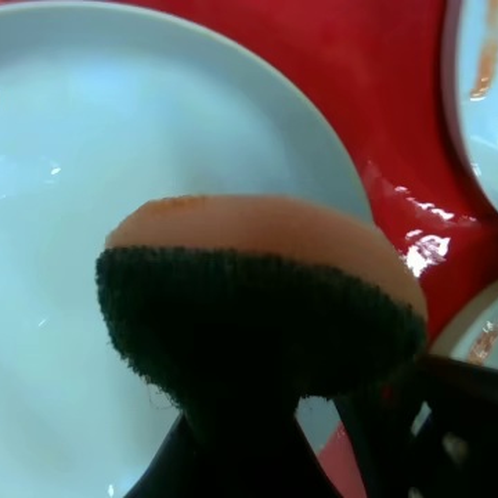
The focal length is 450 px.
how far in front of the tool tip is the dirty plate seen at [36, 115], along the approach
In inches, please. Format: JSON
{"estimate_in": 2.9}

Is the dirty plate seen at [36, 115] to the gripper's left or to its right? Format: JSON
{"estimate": "left"}

